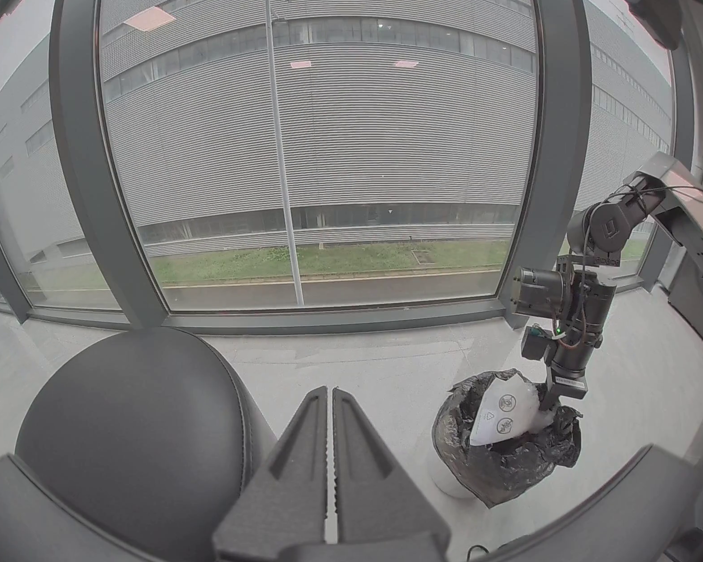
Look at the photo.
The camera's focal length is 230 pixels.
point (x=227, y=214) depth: 25.0 inches
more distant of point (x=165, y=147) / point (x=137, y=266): point (x=137, y=266)
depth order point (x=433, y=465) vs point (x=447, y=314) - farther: point (x=447, y=314)
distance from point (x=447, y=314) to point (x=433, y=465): 20.2 inches
